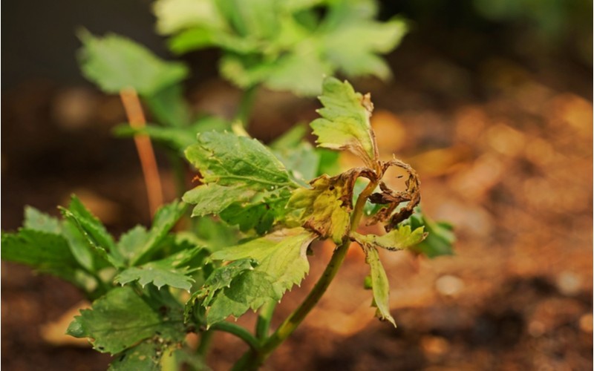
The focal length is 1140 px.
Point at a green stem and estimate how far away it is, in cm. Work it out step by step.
Location: (304, 305)
Opposite edges: (254, 369), (349, 241)
Size in the image = sqrt((349 - 254)^2 + (369 - 241)^2) = 159 px
True size ≈ 4.7 cm
Distance from the camera = focal length * true size / size in the image = 1140 * 4.7 / 159 = 33.7 cm
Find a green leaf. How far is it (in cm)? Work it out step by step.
Location: (128, 320)
Opposite edges: (69, 326), (182, 317)
Size in the image = sqrt((182 - 69)^2 + (326 - 317)^2) = 113 px
True size ≈ 3.4 cm
Distance from the camera = focal length * true size / size in the image = 1140 * 3.4 / 113 = 34.3 cm
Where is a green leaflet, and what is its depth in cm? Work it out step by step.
Location: (258, 278)
Opposite edges: (203, 305), (315, 235)
Size in the image = sqrt((315 - 203)^2 + (305 - 235)^2) = 132 px
True size ≈ 3.7 cm
Distance from the camera = focal length * true size / size in the image = 1140 * 3.7 / 132 = 32.0 cm
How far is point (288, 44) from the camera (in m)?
0.498
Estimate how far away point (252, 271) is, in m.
0.321
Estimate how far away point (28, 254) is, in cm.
37.1
